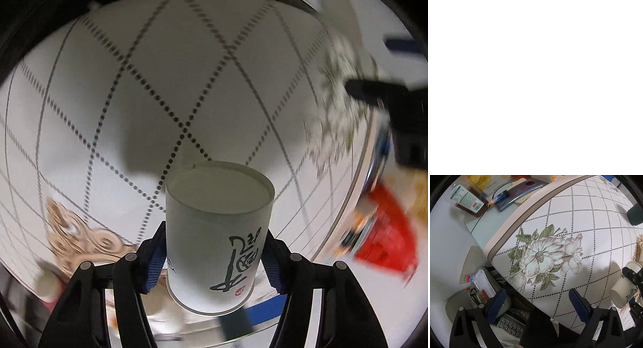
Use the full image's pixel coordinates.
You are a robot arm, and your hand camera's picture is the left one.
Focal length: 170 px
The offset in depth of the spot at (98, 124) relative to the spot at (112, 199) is -3 cm.
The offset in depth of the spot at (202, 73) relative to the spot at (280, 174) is -6 cm.
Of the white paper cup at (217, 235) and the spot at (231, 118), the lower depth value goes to the white paper cup at (217, 235).
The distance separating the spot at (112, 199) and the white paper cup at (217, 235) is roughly 9 cm.
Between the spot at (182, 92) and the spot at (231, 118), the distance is 3 cm.
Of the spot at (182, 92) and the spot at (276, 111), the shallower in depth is the spot at (182, 92).
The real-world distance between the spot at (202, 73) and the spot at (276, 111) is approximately 6 cm.
